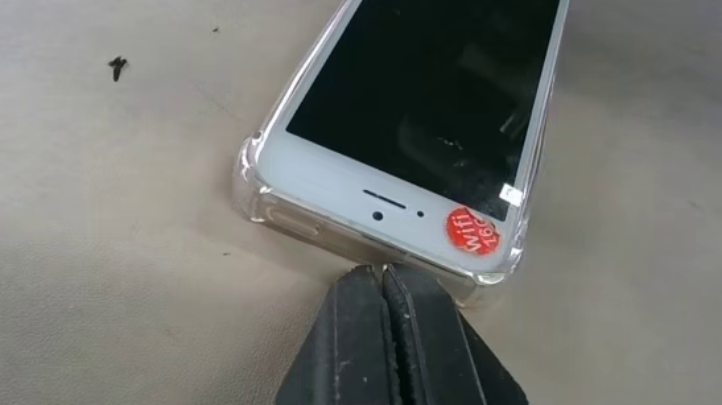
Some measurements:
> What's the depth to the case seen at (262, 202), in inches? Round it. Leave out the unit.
4
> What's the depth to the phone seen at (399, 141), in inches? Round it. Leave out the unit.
5
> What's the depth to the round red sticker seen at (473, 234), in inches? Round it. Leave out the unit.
4
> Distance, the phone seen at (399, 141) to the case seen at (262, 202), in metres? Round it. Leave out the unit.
0.03
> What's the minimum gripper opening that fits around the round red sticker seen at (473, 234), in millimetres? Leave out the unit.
11
